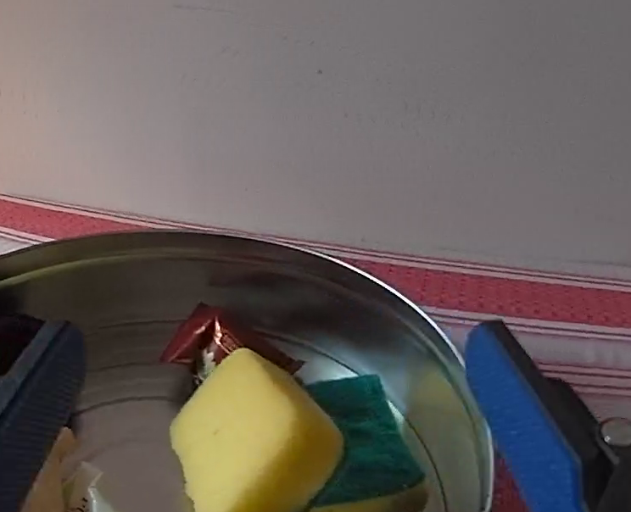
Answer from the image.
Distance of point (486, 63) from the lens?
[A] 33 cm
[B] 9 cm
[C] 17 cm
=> [A]
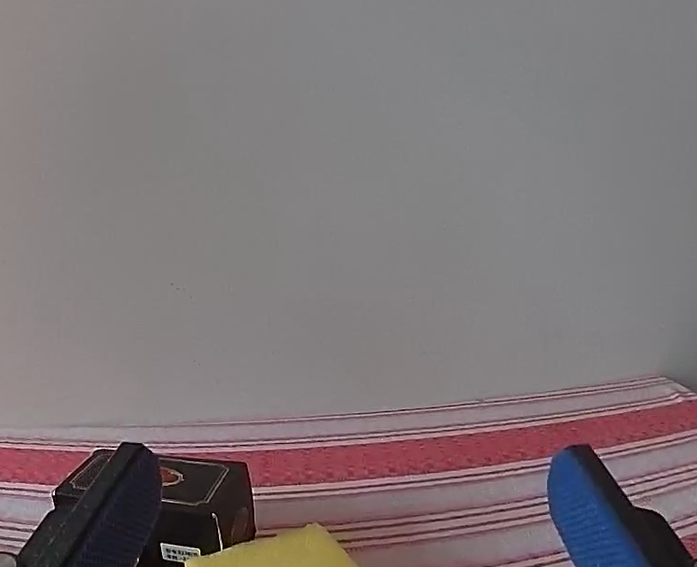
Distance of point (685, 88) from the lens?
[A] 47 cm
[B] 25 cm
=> [A]
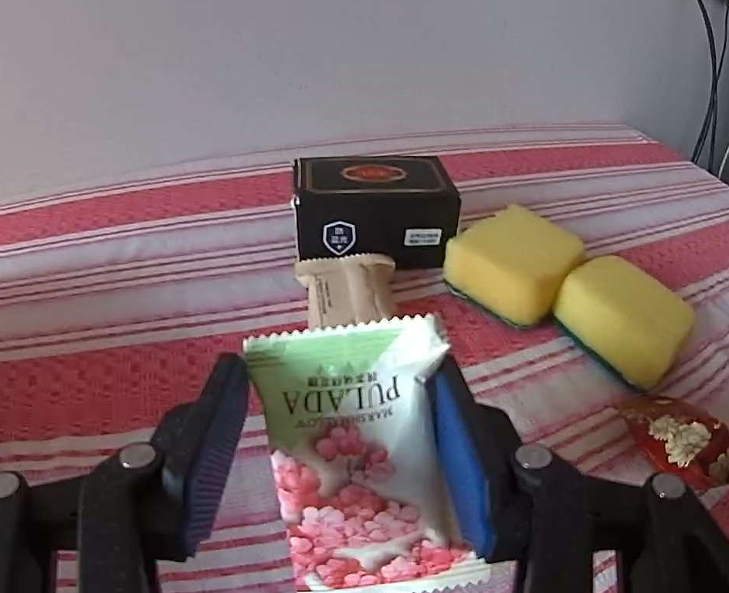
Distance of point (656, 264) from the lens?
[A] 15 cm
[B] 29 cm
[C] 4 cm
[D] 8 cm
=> [B]
